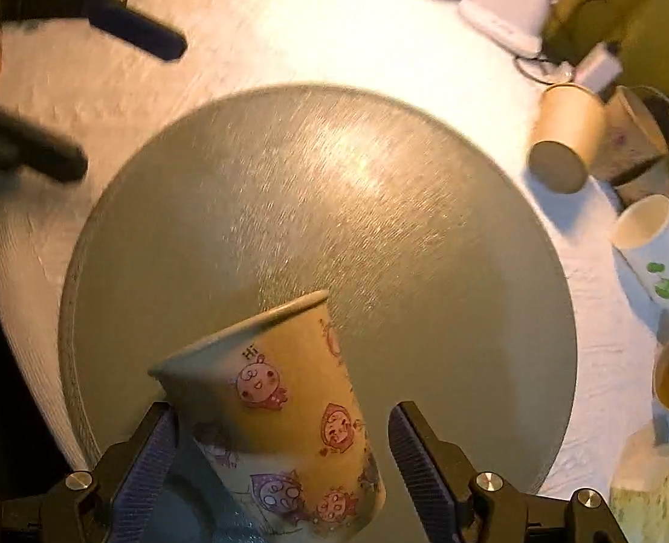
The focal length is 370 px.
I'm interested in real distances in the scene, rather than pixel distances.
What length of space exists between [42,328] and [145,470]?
0.401 feet

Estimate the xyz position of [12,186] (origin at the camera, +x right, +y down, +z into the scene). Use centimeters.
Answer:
(-19.5, -6.1, 16.2)

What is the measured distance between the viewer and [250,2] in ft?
0.838

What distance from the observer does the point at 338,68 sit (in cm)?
24.7

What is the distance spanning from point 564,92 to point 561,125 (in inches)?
1.71

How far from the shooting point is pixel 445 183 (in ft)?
0.758

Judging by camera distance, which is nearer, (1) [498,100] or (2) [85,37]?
(2) [85,37]

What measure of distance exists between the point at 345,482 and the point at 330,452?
0.044ft

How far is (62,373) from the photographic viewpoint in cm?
13.9

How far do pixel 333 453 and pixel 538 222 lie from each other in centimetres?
22.6

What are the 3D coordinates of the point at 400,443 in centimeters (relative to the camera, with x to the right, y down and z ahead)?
(2.1, 5.1, 10.3)

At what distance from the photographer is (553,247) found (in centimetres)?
24.1

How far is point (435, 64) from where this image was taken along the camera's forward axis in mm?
278

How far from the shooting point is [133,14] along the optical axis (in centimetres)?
12.1

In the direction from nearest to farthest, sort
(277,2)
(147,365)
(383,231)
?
1. (147,365)
2. (383,231)
3. (277,2)

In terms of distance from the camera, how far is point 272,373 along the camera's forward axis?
0.314 feet

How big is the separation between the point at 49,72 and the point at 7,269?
16.7 cm

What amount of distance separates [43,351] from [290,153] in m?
0.175

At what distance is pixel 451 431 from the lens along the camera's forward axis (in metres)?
0.180

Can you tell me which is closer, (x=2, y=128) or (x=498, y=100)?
(x=2, y=128)

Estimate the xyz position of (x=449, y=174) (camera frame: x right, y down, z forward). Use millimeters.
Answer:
(78, -65, 235)

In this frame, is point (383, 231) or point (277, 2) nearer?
point (383, 231)

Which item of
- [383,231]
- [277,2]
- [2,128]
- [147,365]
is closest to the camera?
[2,128]
